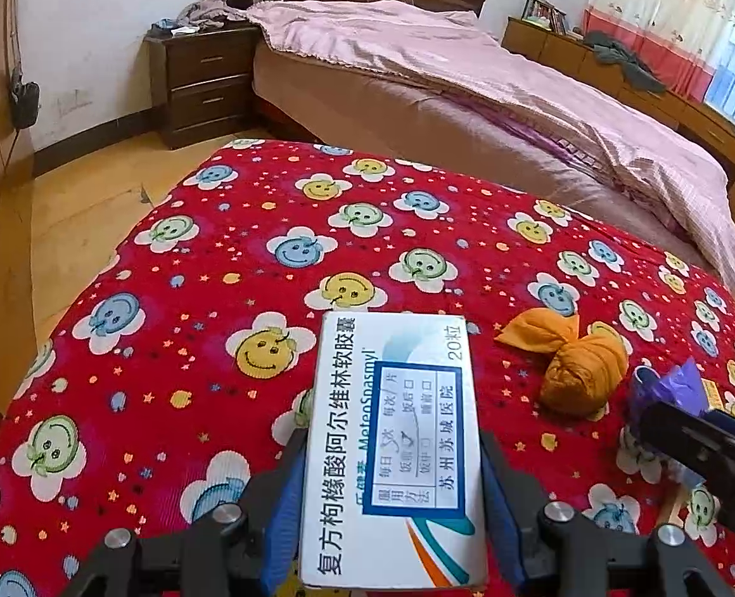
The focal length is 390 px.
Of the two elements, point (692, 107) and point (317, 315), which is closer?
point (317, 315)

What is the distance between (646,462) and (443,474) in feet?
0.447

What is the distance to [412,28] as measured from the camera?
62.95 inches

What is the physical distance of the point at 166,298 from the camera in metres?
0.183

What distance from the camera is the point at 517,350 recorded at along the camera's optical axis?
19.2 centimetres

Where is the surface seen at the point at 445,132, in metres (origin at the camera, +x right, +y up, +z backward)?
(0.192, 0.430, -0.926)

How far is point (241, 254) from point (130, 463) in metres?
0.128

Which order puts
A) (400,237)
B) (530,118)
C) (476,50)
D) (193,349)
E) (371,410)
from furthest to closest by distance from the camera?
(476,50) > (530,118) > (400,237) > (193,349) > (371,410)

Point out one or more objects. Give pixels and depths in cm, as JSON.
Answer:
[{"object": "dark nightstand", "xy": [200, 85], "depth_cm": 135.3}, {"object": "red smiley-flower cloth", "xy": [162, 299], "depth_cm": 18.2}, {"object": "white medicine box", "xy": [394, 452], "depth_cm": 10.1}, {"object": "orange knotted bag", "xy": [578, 373], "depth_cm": 15.7}]

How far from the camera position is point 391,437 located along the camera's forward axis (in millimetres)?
104

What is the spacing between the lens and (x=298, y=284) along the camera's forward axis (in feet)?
0.666

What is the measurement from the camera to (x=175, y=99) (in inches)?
52.24

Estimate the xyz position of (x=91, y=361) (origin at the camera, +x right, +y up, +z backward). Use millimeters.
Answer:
(-131, -25, -149)

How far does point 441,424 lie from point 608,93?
332.5 centimetres

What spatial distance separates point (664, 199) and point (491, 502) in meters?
0.828

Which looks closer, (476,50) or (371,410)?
(371,410)

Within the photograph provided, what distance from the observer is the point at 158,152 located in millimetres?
1448

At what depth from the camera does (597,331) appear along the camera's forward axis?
0.213 metres
